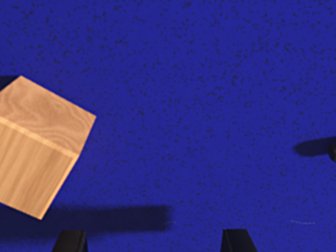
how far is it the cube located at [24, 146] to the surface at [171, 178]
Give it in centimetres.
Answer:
6.7 centimetres
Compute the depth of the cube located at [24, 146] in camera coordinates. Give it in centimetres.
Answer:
9.4 centimetres
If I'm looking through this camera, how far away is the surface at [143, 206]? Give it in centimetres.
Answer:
14.7 centimetres
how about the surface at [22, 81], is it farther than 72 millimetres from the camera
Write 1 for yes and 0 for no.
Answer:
1
